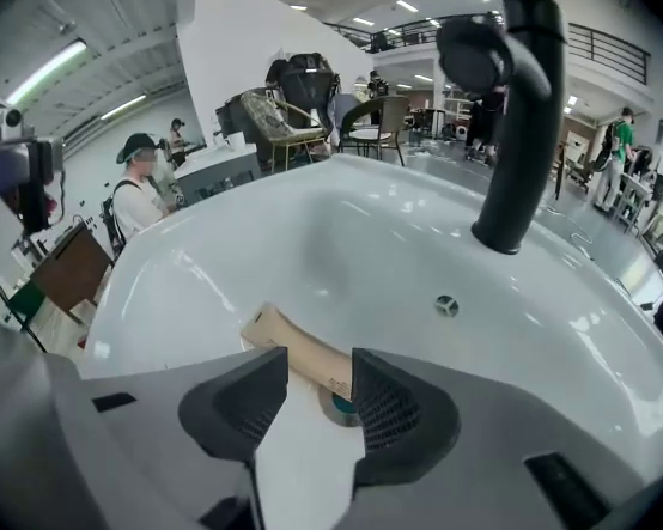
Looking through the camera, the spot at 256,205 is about 22.6cm away.
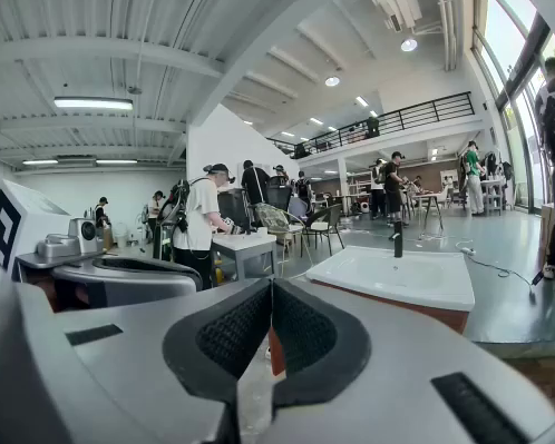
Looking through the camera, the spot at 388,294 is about 48.0cm away.
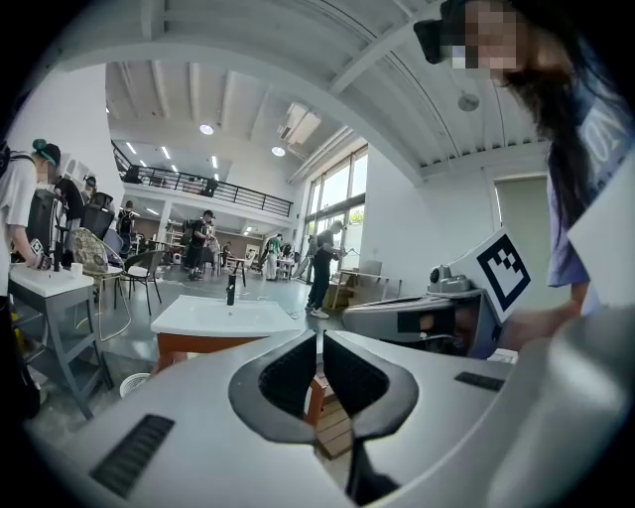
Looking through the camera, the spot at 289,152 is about 558.4cm away.
